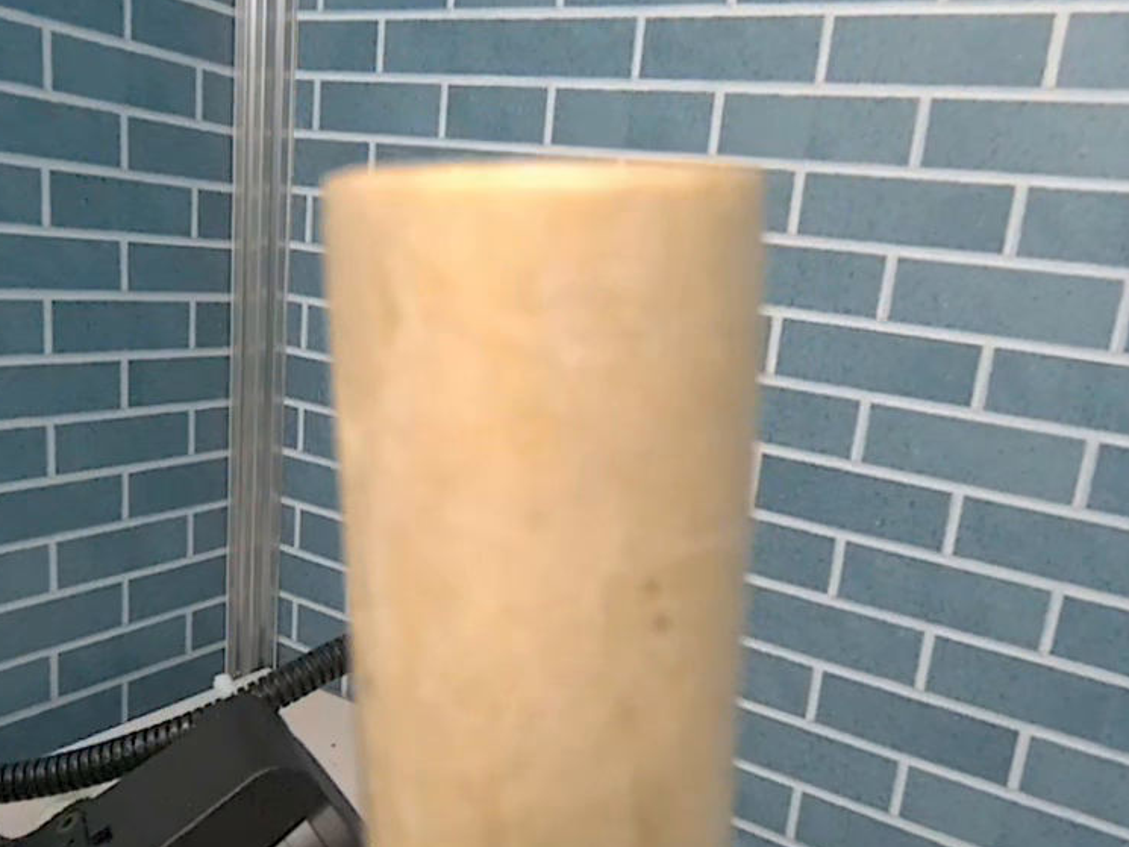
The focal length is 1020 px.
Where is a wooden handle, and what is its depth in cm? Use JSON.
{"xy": [547, 297], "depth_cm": 4.9}
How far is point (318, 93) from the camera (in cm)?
81.5
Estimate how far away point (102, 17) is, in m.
0.714
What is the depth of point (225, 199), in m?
0.833
